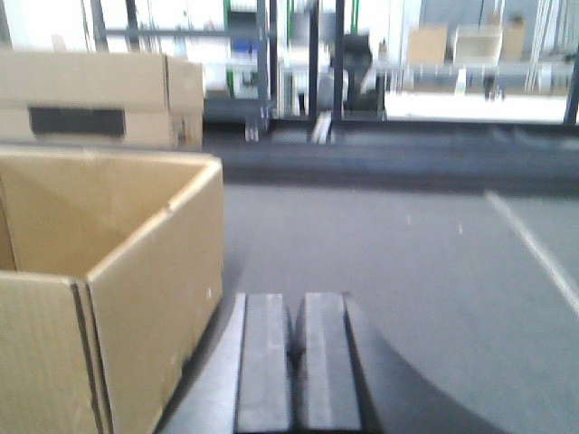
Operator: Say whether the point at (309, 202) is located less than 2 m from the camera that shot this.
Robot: Yes
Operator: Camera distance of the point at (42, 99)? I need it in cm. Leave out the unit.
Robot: 114.2
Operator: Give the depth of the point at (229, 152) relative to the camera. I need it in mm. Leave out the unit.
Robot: 1044
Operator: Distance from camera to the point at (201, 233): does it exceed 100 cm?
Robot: No
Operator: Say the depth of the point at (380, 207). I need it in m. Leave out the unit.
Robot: 0.898
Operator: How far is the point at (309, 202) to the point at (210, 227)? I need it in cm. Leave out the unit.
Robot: 42.3
